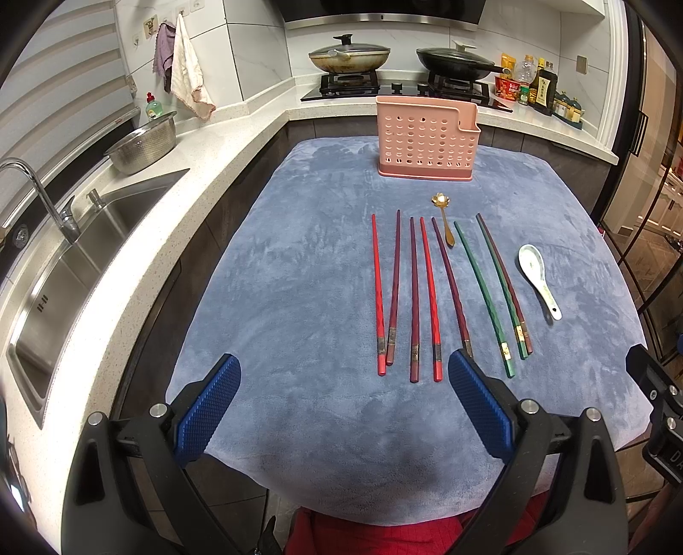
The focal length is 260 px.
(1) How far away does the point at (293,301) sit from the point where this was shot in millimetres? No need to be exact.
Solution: 308
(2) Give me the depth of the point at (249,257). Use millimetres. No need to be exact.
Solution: 365
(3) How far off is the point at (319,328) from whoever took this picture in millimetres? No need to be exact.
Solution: 284
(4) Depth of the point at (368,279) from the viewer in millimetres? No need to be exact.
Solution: 319
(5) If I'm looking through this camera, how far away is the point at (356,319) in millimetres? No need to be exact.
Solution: 287
